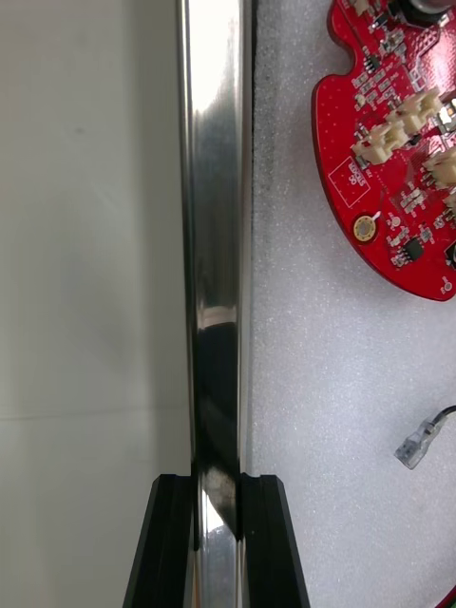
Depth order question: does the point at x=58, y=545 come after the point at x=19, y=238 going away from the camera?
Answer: yep
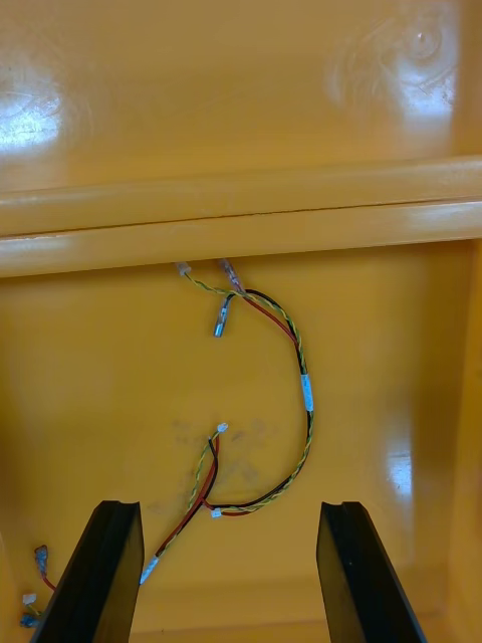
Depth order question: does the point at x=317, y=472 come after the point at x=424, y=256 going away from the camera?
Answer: yep
